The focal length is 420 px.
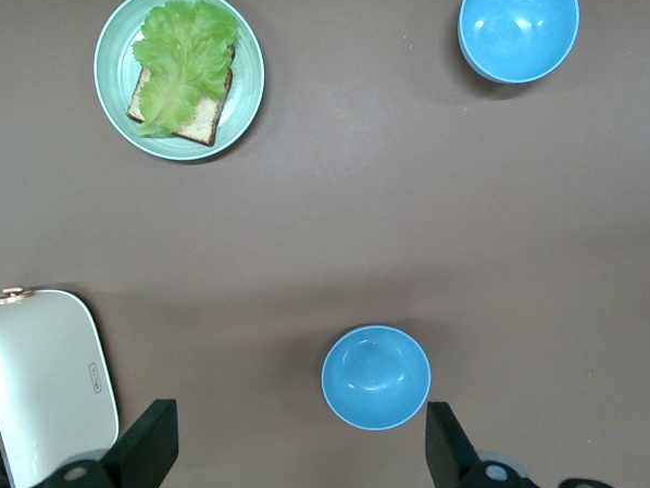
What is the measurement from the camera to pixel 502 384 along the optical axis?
1.852 feet

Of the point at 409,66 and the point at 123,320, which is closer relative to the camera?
the point at 409,66

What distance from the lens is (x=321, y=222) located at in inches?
21.18

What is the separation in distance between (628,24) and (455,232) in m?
0.324

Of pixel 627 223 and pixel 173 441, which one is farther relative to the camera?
pixel 627 223

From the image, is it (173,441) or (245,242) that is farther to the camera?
(245,242)

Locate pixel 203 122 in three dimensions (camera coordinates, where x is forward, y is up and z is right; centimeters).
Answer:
(50.8, 14.6, -14.5)

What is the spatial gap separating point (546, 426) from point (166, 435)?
0.593 meters

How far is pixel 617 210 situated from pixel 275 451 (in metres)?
0.558

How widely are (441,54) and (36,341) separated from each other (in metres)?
0.563

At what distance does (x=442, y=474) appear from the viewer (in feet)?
0.406

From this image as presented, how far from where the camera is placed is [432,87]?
51.8 cm

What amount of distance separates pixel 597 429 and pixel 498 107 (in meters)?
0.463

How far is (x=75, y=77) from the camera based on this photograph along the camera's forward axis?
0.517 meters

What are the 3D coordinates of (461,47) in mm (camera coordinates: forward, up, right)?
(479, 224, 155)

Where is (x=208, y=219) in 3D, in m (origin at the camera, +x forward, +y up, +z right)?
(0.537, 0.032, -0.148)

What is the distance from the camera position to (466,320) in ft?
1.817

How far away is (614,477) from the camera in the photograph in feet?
1.907

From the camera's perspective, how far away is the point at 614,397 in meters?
0.567

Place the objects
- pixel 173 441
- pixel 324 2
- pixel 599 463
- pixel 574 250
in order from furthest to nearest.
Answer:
pixel 599 463 → pixel 574 250 → pixel 324 2 → pixel 173 441

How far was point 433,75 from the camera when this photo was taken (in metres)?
0.517

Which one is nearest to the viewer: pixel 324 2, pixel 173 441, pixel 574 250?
pixel 173 441

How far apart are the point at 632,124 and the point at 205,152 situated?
532 mm
